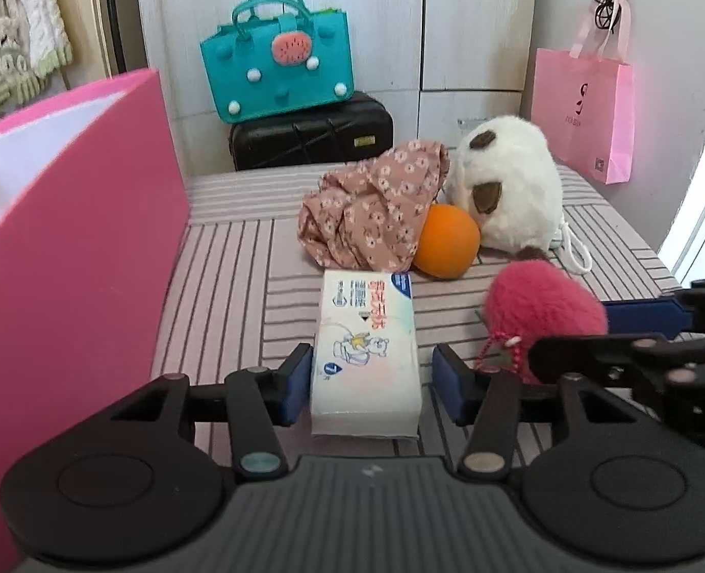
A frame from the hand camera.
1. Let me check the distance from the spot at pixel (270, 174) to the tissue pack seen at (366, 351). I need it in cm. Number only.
20
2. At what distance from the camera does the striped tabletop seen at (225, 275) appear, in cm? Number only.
21
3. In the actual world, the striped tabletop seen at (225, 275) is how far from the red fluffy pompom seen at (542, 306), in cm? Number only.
17
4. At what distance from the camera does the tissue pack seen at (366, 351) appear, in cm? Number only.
15
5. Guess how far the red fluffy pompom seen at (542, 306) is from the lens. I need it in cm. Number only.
13
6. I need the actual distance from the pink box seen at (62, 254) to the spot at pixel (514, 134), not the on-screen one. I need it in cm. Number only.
22
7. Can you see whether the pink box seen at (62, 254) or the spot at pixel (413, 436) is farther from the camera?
spot at pixel (413, 436)
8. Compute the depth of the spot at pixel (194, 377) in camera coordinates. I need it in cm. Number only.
17
